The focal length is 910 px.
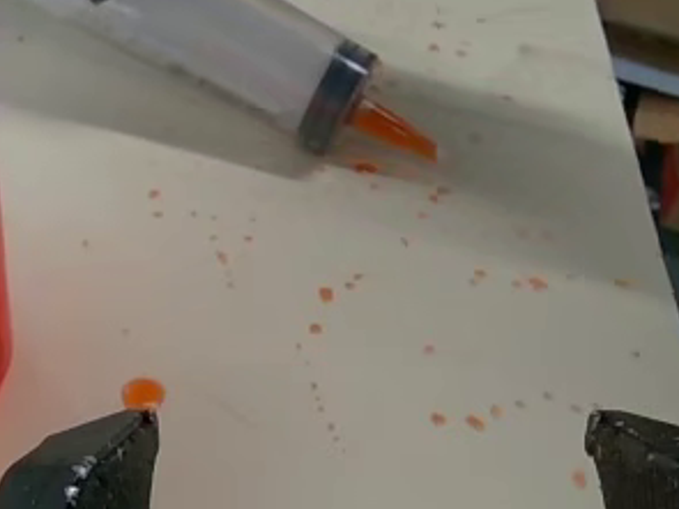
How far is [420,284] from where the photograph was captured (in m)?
0.272

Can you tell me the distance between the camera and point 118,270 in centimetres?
25.3

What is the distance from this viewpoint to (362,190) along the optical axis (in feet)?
0.993

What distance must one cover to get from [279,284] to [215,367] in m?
0.038

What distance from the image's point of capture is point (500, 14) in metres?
0.424

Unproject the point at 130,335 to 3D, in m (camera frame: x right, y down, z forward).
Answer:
(-0.055, 0.021, 0.234)

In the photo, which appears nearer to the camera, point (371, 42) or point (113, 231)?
point (113, 231)

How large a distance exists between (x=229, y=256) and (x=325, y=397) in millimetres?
58

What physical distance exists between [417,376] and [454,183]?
0.313 feet

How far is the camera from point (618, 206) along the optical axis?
32.6cm

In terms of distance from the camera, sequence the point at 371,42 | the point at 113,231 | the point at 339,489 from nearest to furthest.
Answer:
1. the point at 339,489
2. the point at 113,231
3. the point at 371,42

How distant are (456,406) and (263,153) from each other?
0.116 metres

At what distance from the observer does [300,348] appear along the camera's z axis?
0.242m

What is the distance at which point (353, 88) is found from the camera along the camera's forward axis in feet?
1.000

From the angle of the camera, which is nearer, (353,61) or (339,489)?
(339,489)

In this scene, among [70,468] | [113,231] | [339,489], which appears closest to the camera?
[70,468]

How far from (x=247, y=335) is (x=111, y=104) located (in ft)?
0.366

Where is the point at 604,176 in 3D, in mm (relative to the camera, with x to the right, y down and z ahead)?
(95, -28, 339)

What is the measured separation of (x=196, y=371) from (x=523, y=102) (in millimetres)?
197

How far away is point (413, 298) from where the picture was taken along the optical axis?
0.266m

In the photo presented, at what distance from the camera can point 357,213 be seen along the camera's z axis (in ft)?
0.960

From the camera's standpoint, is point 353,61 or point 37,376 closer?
point 37,376

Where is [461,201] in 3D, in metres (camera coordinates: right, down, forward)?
(0.040, -0.017, 0.309)
